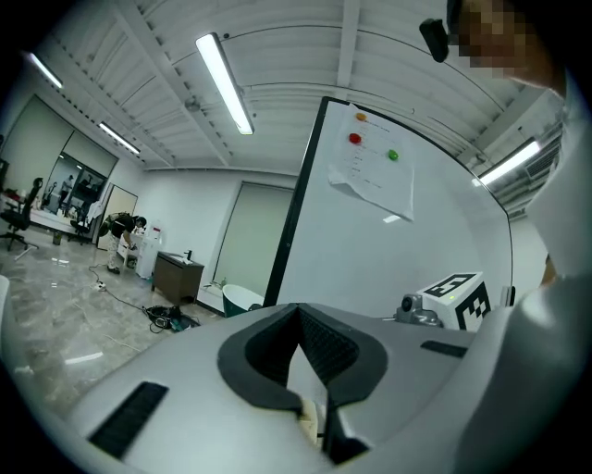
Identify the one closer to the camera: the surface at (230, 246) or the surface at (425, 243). surface at (425, 243)
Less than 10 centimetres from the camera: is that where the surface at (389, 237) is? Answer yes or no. no
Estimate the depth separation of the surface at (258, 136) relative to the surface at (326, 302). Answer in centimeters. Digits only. 167.9
